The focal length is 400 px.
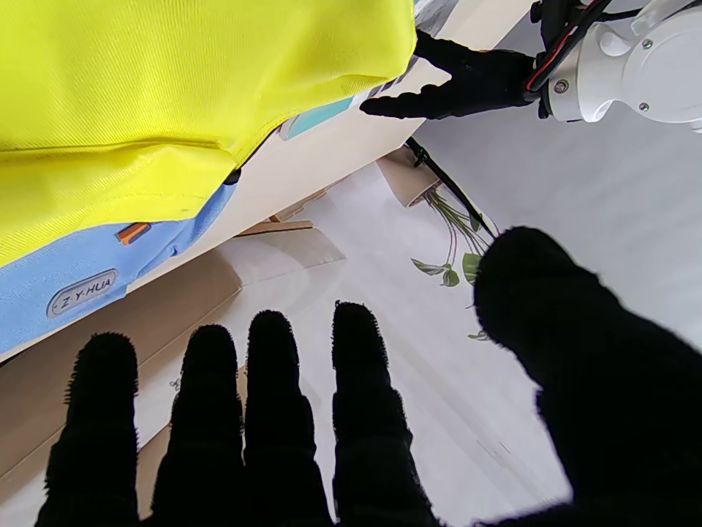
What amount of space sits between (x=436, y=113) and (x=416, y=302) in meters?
0.462

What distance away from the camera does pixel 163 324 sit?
549 mm

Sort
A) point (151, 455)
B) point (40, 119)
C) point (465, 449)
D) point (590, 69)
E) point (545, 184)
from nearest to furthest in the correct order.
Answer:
point (40, 119), point (590, 69), point (151, 455), point (465, 449), point (545, 184)

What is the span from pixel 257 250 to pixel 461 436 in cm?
49.1

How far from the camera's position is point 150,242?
0.281m

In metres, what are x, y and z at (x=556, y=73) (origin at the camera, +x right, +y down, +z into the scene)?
(0.179, -0.167, 0.370)

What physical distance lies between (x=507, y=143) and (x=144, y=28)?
1.011 meters

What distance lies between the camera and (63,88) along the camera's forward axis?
0.124 m

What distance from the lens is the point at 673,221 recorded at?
0.919 meters

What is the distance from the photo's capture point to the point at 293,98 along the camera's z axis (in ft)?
0.788

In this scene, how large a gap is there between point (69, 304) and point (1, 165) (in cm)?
17.1

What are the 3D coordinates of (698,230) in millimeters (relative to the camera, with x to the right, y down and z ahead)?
(717, -68, 904)

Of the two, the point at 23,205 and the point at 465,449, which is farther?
the point at 465,449

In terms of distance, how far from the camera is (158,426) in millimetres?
485

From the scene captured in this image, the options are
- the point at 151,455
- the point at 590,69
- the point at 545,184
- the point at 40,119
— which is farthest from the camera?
the point at 545,184

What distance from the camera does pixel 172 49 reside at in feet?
0.482

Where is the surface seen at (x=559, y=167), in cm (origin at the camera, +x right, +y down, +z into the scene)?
(48.0, -22.3, 98.2)

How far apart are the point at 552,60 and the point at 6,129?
403 mm

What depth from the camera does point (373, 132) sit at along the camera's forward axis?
2.098 feet

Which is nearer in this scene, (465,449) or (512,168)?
(465,449)

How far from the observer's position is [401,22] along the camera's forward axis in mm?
176

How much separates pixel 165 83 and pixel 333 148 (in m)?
0.413

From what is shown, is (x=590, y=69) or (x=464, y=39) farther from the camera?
(x=464, y=39)
